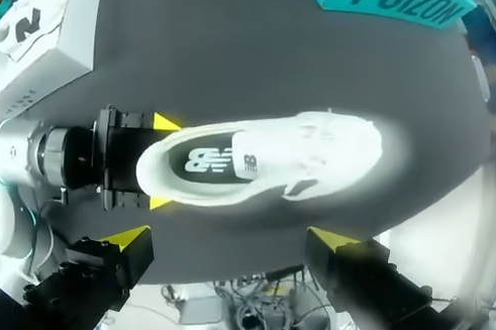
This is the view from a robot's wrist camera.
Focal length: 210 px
Prompt: If this image had been mistakenly mirrored left-to-right, on which side of the shoe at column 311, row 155 would the black insole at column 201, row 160 appear, right or left? Answer in JSON.
Response: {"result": "right"}

Prompt: If this photo were rotated 90 degrees clockwise, would the black insole end up below or above the shoe? Answer in JSON.
Response: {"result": "above"}

